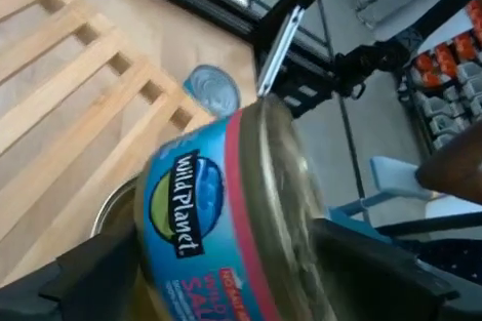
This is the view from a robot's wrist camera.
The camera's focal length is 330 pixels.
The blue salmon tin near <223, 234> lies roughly 2.4 centimetres from the fingertips.
